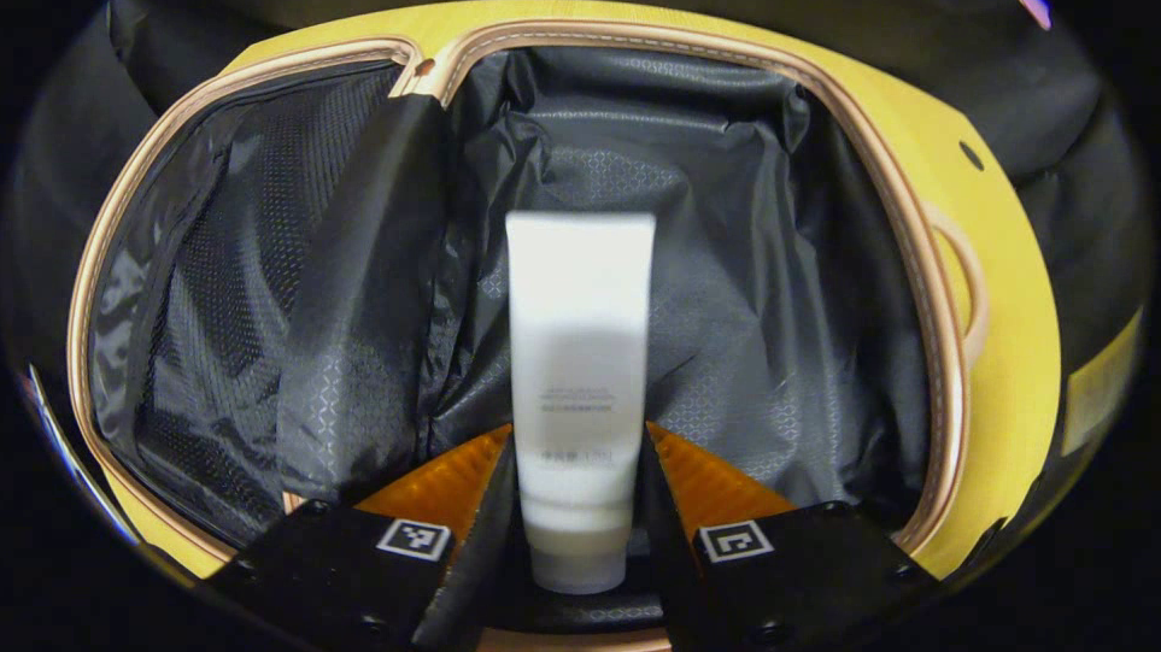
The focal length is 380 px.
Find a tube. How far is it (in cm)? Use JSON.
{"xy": [578, 254], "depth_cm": 11.7}
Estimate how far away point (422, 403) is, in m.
0.133
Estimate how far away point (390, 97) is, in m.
0.133
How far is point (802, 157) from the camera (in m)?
0.201
